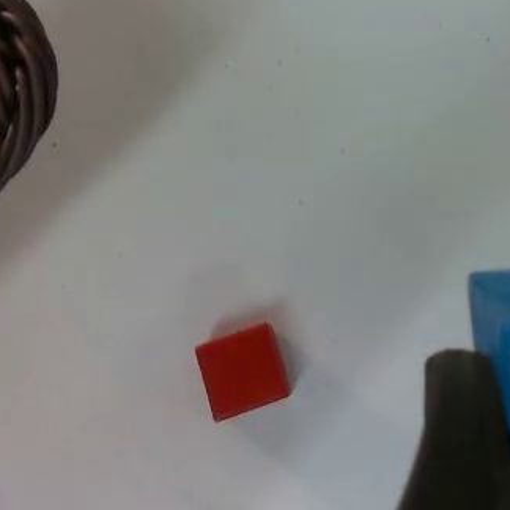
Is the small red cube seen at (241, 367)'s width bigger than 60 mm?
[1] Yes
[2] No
2
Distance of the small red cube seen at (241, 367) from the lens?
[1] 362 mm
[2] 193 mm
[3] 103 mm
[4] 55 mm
1
